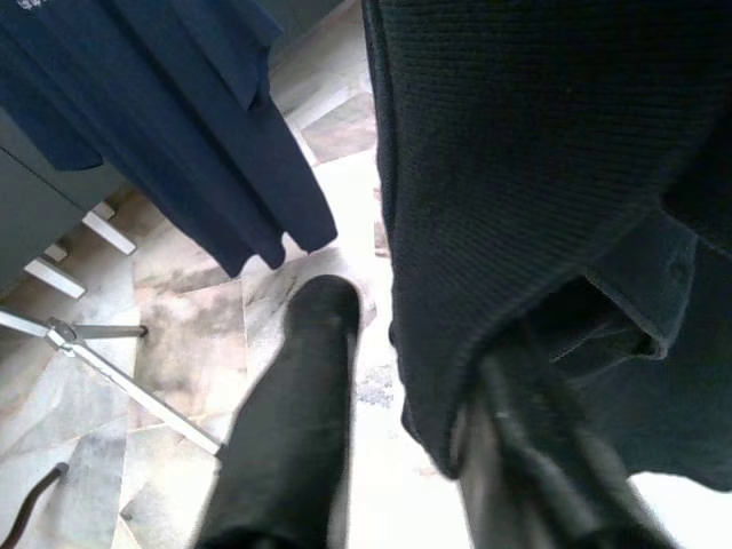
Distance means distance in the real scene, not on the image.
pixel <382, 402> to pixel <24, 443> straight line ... 34 in
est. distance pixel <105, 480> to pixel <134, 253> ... 24 in
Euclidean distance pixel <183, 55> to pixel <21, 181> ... 26 in
